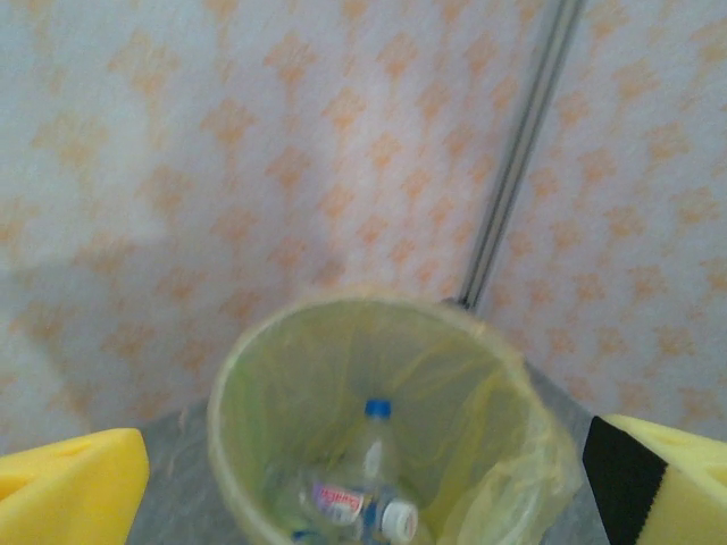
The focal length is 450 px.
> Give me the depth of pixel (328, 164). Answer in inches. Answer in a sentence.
Measured from the camera, pixel (328, 164) is 22.2 inches away.
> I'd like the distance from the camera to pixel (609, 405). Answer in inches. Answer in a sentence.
In this image, the depth of pixel (609, 405) is roughly 29.8 inches.
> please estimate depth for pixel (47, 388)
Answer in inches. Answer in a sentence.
The estimated depth of pixel (47, 388) from the camera is 20.0 inches.
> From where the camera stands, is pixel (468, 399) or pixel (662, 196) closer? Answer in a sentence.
Pixel (468, 399) and pixel (662, 196) differ in depth, and the closer of them is pixel (468, 399).
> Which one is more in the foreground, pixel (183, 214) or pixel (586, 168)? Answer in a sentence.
Between pixel (183, 214) and pixel (586, 168), the lens is nearest to pixel (183, 214).
